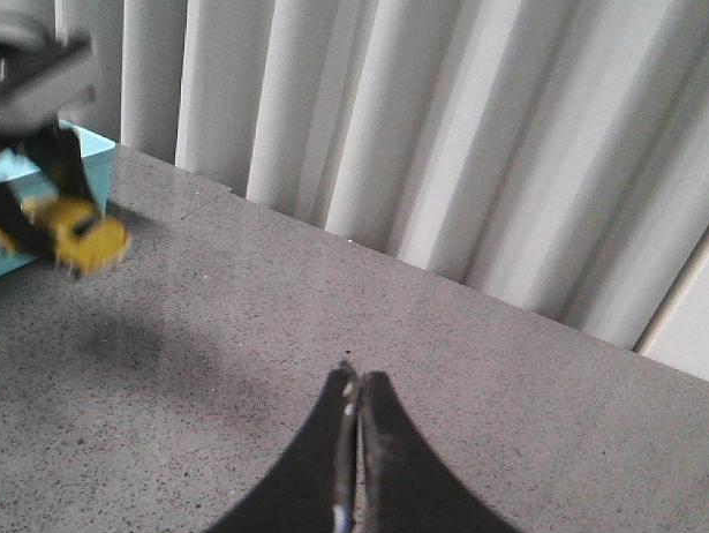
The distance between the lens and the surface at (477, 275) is 741 mm.
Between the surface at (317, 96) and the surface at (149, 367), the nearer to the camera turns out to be the surface at (149, 367).
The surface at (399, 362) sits 560 mm from the camera.
